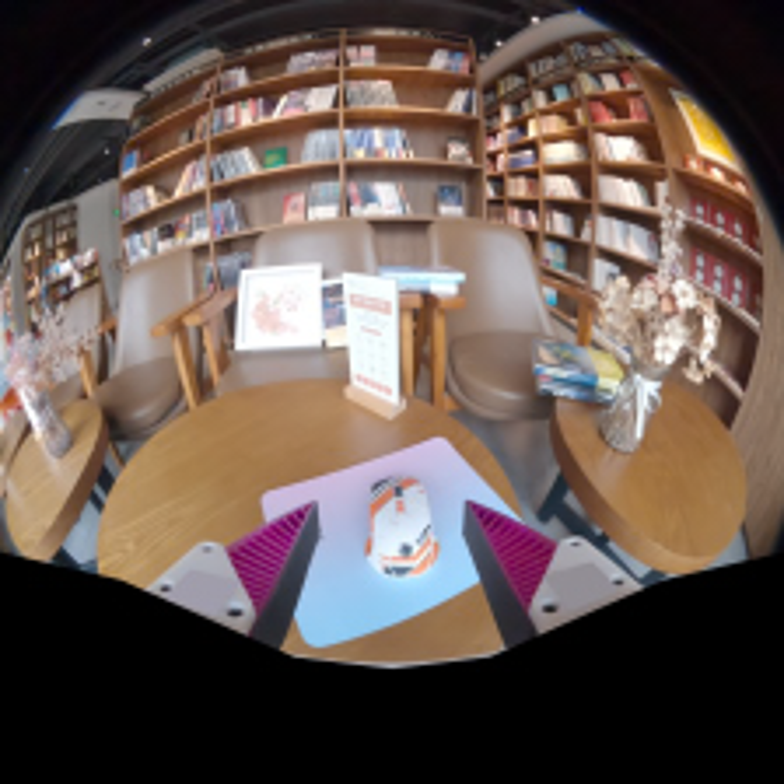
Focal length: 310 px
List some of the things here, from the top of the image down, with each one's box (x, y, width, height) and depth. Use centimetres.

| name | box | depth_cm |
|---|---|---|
| book | [262, 147, 25, 21] | 143.7 |
| book | [438, 186, 28, 31] | 164.7 |
| book | [284, 192, 20, 32] | 167.1 |
| brown leather chair | [186, 217, 234, 179] | 95.6 |
| brown leather chair | [427, 220, 129, 200] | 100.1 |
| brown leather chair | [80, 248, 123, 193] | 71.5 |
| white framed picture | [234, 262, 88, 88] | 92.1 |
| white sign with wooden base | [343, 273, 63, 147] | 41.5 |
| stack of magazines | [532, 340, 91, 62] | 51.1 |
| glass vase | [598, 357, 70, 95] | 33.4 |
| round wooden side table | [98, 378, 424, 284] | 35.7 |
| gradient mouse pad | [262, 438, 256, 210] | 23.4 |

